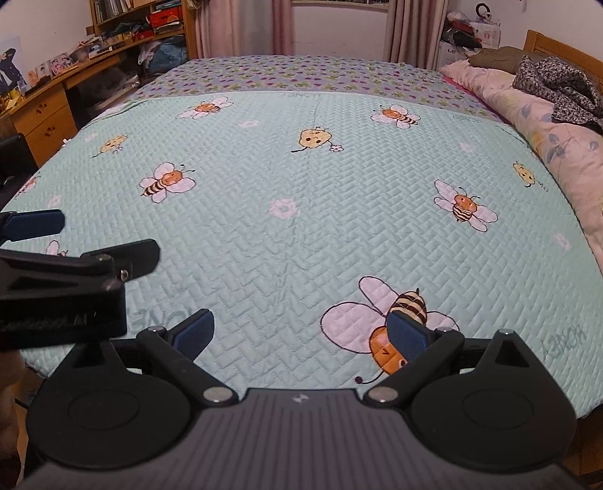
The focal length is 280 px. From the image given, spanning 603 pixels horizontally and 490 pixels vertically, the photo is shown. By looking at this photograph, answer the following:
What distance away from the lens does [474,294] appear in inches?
13.27

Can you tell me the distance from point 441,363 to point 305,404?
0.040 metres

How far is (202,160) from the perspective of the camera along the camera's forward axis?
56.2 centimetres

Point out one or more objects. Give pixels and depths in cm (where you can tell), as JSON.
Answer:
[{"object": "desk", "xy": [45, 109]}, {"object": "quilt", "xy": [286, 181], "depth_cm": 50.7}]

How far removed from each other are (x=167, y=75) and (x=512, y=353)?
1.667 metres

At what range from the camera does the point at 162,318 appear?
31.8 cm

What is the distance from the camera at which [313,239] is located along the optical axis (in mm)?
408

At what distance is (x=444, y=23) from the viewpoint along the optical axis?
157.2cm

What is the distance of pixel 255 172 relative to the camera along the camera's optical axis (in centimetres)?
52.5

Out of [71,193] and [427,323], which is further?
[71,193]

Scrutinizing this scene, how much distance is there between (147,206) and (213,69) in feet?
3.644

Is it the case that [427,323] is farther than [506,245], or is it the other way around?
[506,245]

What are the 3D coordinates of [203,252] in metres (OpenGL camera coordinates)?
(-0.144, -0.012, -0.392)

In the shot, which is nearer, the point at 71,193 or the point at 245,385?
the point at 245,385

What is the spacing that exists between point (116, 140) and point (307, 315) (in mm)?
769

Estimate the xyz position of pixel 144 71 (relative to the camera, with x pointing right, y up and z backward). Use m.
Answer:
(-1.372, 1.504, -1.825)

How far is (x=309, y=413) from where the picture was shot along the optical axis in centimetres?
5.1

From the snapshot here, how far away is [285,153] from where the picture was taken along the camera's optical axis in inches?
22.61
